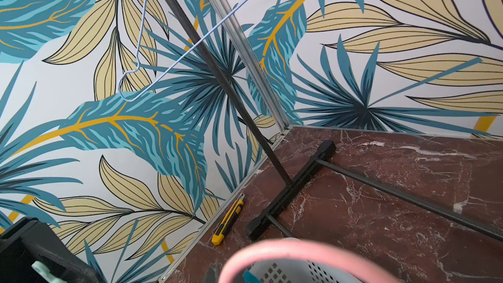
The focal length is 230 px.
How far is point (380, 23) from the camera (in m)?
0.456
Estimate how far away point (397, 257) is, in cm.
37.5
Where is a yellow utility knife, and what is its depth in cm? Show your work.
Pixel: (227, 219)
Edges: (213, 244), (244, 195)
Span in the image = √((244 - 213)² + (244 - 195)²) = 58 px
Real span ≈ 15.4 cm
Distance = focal length × real span / span in the image = 230 × 15.4 / 58 = 61.1 cm
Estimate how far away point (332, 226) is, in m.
0.476
